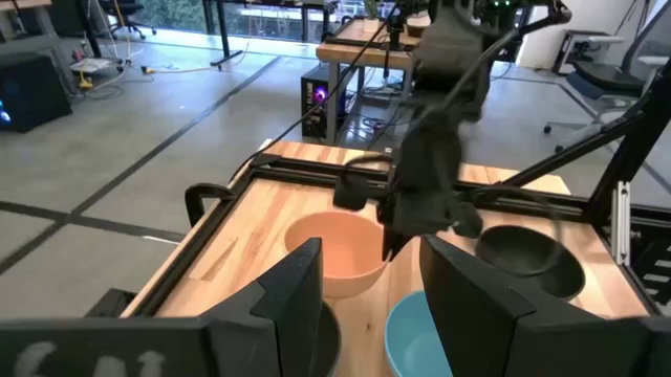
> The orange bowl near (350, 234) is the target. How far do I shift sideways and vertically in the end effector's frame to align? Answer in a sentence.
The in-plane displacement from the gripper axis to the orange bowl near (350, 234) amounts to 6 mm right and 180 mm down.
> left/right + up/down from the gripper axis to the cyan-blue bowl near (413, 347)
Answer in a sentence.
Move the gripper 85 mm right and 280 mm down.
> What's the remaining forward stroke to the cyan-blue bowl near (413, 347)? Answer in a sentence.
The cyan-blue bowl near (413, 347) is 244 mm ahead.
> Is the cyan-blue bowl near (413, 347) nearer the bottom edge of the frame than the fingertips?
Yes.
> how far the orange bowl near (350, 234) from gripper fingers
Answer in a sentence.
It's 408 mm.
